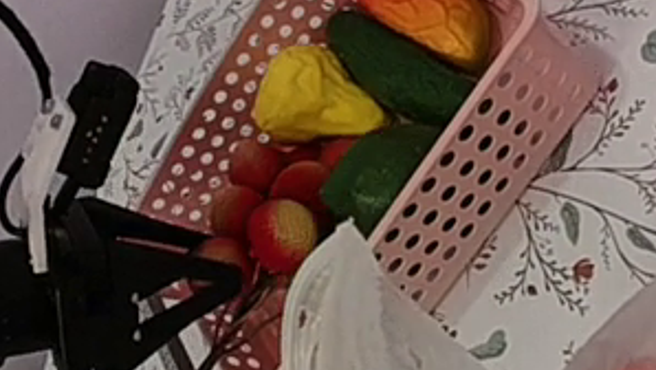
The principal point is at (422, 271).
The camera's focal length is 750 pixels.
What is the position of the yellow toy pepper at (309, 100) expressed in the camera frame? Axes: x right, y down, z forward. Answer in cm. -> -6.2, -9.5, 40.5
